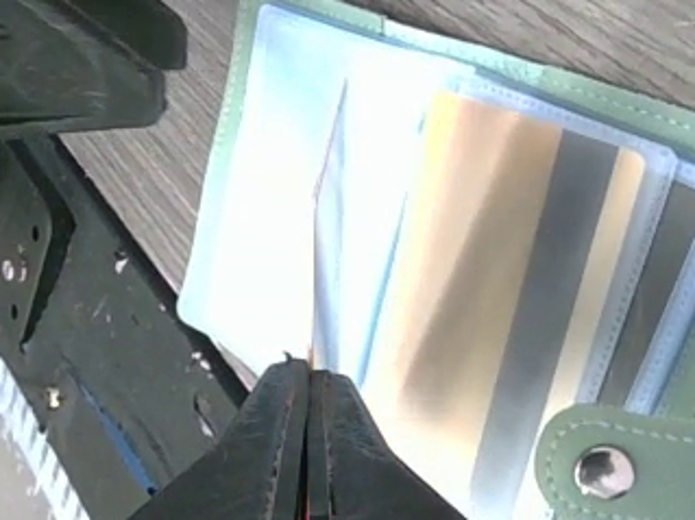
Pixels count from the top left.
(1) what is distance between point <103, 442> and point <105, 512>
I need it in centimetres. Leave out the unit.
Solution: 2.7
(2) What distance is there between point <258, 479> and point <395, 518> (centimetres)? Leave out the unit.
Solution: 1.6
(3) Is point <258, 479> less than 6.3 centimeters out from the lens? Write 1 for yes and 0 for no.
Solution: 0
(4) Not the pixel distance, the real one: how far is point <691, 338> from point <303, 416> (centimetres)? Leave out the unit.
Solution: 8.7
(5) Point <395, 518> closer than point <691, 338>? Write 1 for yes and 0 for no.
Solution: 1
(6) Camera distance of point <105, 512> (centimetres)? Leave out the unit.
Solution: 34.5
